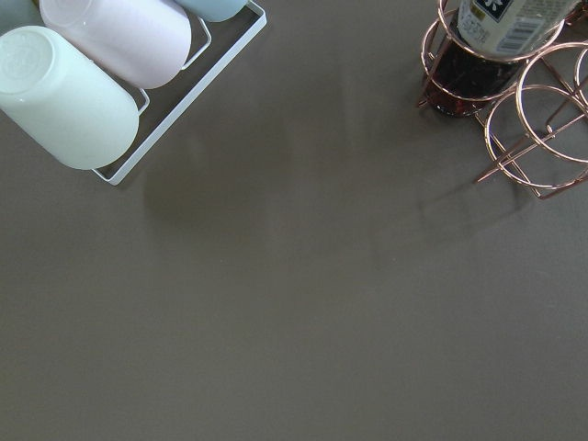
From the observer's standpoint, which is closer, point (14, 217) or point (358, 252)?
point (358, 252)

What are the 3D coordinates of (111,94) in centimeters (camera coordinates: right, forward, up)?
(-12.8, 29.9, 9.0)

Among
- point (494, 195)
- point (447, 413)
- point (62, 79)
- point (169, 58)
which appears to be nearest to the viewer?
point (62, 79)

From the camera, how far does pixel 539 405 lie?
0.352m

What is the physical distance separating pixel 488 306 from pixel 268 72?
0.301 metres

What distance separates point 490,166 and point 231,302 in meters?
0.261

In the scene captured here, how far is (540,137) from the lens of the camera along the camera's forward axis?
0.396 m

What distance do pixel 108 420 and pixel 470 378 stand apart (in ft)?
1.027

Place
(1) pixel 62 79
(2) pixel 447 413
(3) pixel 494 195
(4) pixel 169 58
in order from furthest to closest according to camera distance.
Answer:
(3) pixel 494 195 > (2) pixel 447 413 > (4) pixel 169 58 > (1) pixel 62 79

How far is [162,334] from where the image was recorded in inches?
15.07

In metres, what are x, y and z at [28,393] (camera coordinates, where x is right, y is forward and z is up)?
(-0.237, 0.380, -0.153)

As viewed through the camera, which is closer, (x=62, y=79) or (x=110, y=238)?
(x=62, y=79)

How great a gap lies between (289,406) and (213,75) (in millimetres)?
319

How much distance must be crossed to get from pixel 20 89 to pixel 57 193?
7.15 inches

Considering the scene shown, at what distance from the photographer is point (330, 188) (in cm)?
40.0

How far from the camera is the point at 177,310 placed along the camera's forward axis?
0.386 m

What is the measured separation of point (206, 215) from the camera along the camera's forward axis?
1.319 feet

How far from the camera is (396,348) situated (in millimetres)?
368

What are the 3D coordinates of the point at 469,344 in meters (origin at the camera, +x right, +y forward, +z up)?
(0.150, 0.365, -0.104)

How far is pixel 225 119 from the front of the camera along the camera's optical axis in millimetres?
420

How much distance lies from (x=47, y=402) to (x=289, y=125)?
33.5 cm

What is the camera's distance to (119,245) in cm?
40.1

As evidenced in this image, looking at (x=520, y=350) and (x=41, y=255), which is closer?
(x=520, y=350)
